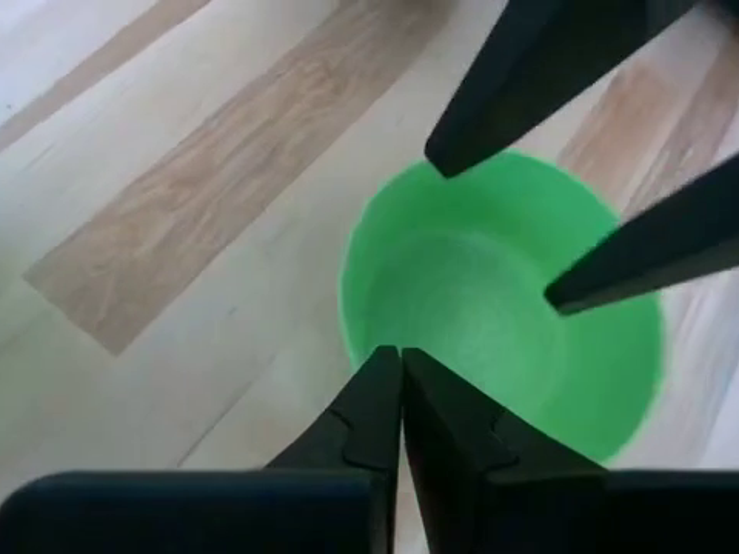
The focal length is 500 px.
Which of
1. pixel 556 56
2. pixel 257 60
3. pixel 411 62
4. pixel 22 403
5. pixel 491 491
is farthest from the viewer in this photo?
pixel 411 62

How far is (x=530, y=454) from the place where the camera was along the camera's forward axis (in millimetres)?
62

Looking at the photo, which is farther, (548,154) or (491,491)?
(548,154)

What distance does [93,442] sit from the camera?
166mm

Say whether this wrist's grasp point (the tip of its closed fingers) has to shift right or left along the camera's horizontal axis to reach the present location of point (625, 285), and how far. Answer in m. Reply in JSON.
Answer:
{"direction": "right", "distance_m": 0.035}

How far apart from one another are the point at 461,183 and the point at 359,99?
7.2 cm

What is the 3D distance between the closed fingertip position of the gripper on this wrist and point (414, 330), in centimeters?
9.7

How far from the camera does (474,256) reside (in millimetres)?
220

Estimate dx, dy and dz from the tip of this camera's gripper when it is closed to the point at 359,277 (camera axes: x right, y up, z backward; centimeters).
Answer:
(-1.1, 1.9, -8.9)

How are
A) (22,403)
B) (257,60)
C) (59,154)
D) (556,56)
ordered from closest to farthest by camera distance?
(556,56)
(22,403)
(59,154)
(257,60)

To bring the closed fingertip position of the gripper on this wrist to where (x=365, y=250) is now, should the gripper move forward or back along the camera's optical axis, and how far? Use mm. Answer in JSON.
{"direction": "forward", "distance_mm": 85}

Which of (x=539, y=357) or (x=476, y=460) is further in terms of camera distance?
(x=539, y=357)

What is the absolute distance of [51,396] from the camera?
0.547ft

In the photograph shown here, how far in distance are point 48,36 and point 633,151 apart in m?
0.289

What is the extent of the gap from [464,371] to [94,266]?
15.0 centimetres

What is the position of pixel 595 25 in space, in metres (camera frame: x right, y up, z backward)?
(0.043, 0.048, -0.097)

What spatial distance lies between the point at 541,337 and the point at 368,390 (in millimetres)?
153

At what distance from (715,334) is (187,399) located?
0.814 feet

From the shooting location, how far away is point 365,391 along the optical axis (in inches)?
3.22

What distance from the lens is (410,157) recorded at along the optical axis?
235mm

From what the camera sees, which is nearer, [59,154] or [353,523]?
[353,523]

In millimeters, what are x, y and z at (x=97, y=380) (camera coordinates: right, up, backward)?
(-96, -37, -172)

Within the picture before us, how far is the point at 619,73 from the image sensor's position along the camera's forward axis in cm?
29.1

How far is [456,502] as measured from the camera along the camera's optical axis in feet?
0.224

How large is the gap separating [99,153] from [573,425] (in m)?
0.212

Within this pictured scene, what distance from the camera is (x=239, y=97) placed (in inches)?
8.70

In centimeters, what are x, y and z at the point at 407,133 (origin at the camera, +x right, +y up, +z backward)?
(1.8, 6.8, -23.9)
